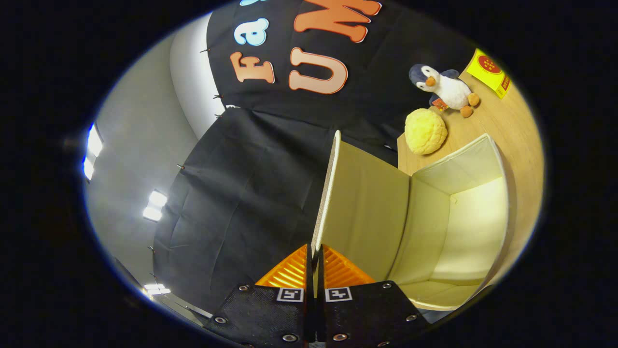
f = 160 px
The estimated depth of the point at (260, 178) from the camera is 87.6 centimetres.
The z-distance from the camera to the point at (225, 166) is 87.2 centimetres.
The range from the camera to the point at (266, 161) is 92.4 centimetres.
Of the pair the point at (266, 280) and the point at (423, 143), the one farther out is the point at (423, 143).
Comparing the point at (283, 266) and the point at (432, 113), the smaller distance from the camera belongs to the point at (283, 266).
As the crow flies, the point at (266, 280) to the point at (225, 166) is 95.9 centimetres.
